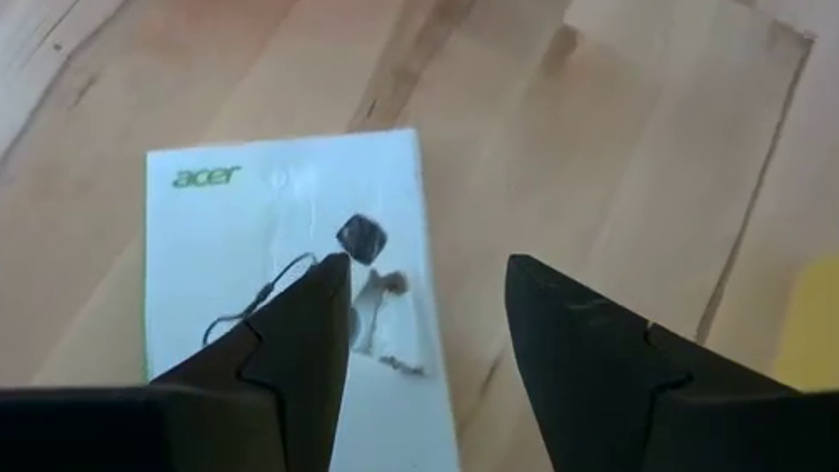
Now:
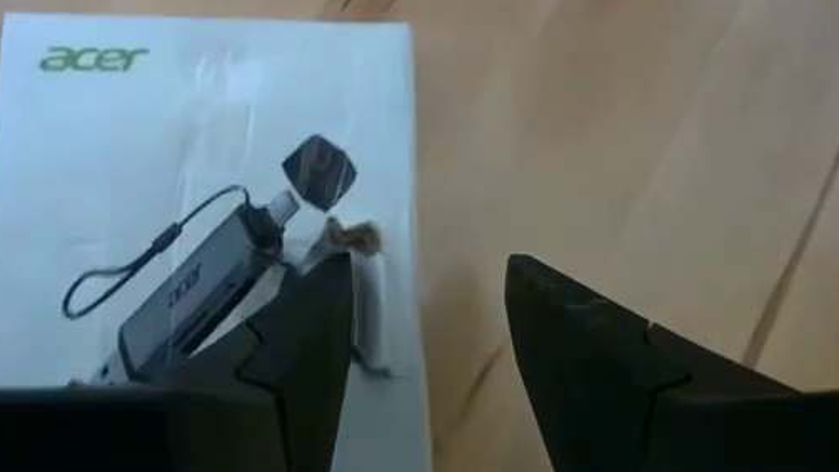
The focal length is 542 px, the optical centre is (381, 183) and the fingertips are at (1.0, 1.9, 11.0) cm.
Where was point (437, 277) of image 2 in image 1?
[452, 305]
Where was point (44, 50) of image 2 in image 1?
[174, 174]
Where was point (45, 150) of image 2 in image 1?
[182, 241]
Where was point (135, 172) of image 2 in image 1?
[240, 251]
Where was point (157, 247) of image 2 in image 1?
[259, 300]
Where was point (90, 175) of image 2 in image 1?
[212, 256]
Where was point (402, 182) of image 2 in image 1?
[419, 243]
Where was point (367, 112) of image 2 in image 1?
[390, 195]
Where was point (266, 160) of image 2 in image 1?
[324, 235]
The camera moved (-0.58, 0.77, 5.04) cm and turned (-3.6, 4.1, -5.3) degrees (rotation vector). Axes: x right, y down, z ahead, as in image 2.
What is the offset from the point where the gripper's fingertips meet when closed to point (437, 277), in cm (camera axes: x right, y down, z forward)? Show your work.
In image 1: (452, 305)
Lens distortion: small
With the camera's turn undone = (452, 305) rotated by (3.6, -4.1, 5.3) degrees = (402, 273)
Parallax in x = 402 - 437 = -35 px
Pixels from centre = 402 - 381 = 21 px
Depth = (focal length * move right - pixels from centre * move ahead) / parallax = (542 * (-0.58) - 21 * 5.04) / (-35) = (-314.36 - 105.84) / (-35) = -420.2 / (-35) = 12.0 cm
Right of the camera = (x - centre x) * depth / focal length = (437 - 381) * 12.0 / 542 = 1.2 cm
Down from the camera = (y - centre y) * depth / focal length = (277 - 183) * 12.0 / 542 = 2.1 cm
Offset = (right, down, depth) - fingertips = (1.2, 2.1, 12.0) - (1.0, 1.9, 11.0) = (0.2, 0.2, 1.0) cm
Would closing now pinch that exact spot? maybe
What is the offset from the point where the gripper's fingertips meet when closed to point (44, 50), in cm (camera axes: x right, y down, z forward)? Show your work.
In image 1: (174, 174)
Lens distortion: small
With the camera's turn undone = (174, 174) rotated by (3.6, -4.1, 5.3) degrees = (131, 117)
Parallax in x = 131 - 44 = 87 px
Pixels from centre = 131 - 381 = -250 px
Depth = (focal length * move right - pixels from centre * move ahead) / parallax = (542 * (-0.58) - (-250) * 5.04) / 87 = (-314.36 - (-1260)) / 87 = 945.64 / 87 = 10.9 cm
Right of the camera = (x - centre x) * depth / focal length = (44 - 381) * 10.9 / 542 = -6.8 cm
Down from the camera = (y - centre y) * depth / focal length = (50 - 183) * 10.9 / 542 = -2.7 cm
Offset = (right, down, depth) - fingertips = (-6.8, -2.7, 10.9) - (1.0, 1.9, 11.0) = (-7.8, -4.6, -0.1) cm
Would closing now pinch that exact spot? no
